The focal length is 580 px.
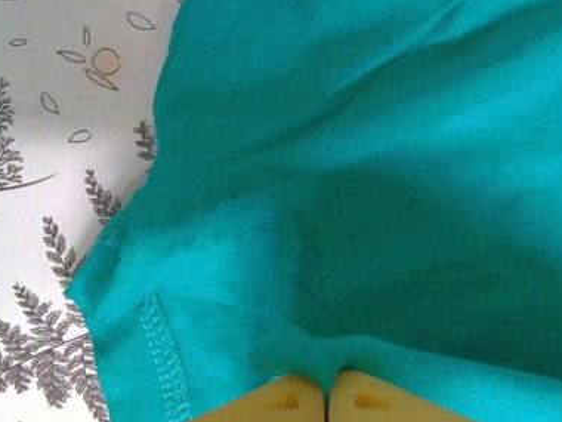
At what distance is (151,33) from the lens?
15.6cm

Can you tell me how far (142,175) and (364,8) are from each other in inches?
2.95

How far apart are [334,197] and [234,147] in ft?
0.098

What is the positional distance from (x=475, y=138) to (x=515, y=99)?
14mm

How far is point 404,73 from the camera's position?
14.8 centimetres

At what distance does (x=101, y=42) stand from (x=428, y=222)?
0.333 ft

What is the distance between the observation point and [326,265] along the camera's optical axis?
0.513ft

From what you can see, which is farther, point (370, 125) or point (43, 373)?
point (43, 373)

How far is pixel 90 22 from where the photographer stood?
0.515 feet

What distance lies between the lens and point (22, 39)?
0.159 meters

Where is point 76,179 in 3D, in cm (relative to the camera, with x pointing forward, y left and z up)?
(16.2, 5.6, 0.9)

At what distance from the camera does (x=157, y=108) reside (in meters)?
0.156

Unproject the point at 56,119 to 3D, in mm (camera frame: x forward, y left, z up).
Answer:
(161, 61, 25)

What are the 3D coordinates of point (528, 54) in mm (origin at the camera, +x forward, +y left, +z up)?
(144, -64, 41)

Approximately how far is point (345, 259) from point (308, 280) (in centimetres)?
1.1

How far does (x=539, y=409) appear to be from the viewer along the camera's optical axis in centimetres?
13.7

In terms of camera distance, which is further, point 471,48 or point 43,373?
point 43,373

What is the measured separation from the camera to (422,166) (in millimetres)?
152

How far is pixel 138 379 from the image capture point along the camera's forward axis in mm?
165

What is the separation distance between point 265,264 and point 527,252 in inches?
2.83
